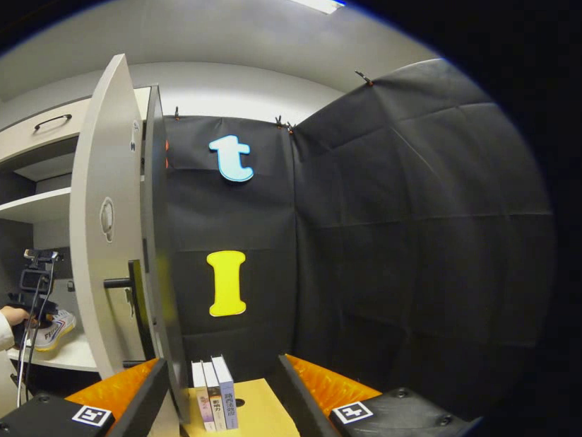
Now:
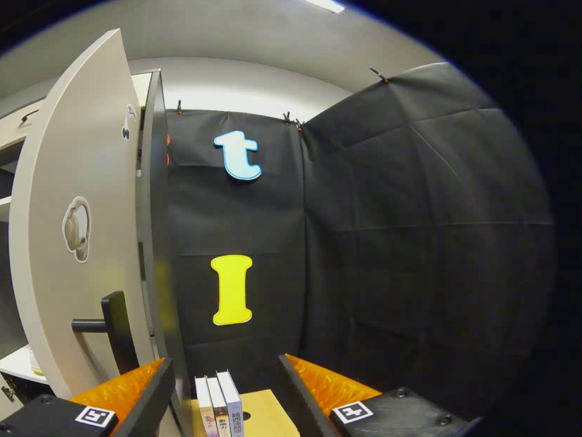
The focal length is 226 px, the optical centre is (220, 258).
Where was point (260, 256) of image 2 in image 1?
[252, 252]
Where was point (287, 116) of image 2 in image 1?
[278, 120]
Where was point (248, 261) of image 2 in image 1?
[242, 257]
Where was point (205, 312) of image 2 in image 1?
[201, 304]
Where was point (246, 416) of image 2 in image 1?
[240, 401]
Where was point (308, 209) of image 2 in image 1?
[298, 208]
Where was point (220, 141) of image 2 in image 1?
[215, 146]
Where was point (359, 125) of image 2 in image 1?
[344, 128]
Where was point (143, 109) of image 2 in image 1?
[144, 122]
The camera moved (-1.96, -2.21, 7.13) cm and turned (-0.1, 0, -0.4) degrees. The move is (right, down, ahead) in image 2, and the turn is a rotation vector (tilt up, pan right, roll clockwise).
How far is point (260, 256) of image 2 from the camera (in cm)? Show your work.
In image 1: (252, 252)
Lens distortion: small
Corrected for the turn = (252, 252) rotated by (0.1, 0, 0.4) degrees = (252, 252)
Parallax in x = 252 − 260 = -8 px, too small to triangulate
Depth by eye ≈ 94.9 cm
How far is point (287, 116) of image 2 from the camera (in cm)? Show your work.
In image 1: (278, 120)
Lens distortion: too large to triangulate
Depth by eye ≈ 97.6 cm
